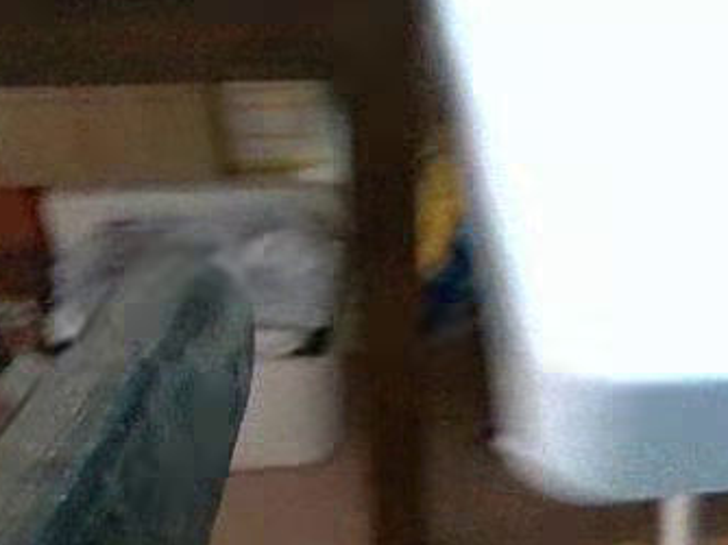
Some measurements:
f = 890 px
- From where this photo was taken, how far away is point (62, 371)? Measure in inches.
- roughly 3 inches
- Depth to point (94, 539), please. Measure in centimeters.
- roughly 6 centimeters
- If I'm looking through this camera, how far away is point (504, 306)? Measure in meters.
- roughly 0.27 meters
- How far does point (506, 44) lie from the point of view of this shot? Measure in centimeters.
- roughly 43 centimeters
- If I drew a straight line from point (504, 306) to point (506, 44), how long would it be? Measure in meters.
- roughly 0.20 meters
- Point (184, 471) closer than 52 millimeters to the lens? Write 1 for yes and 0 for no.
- 0
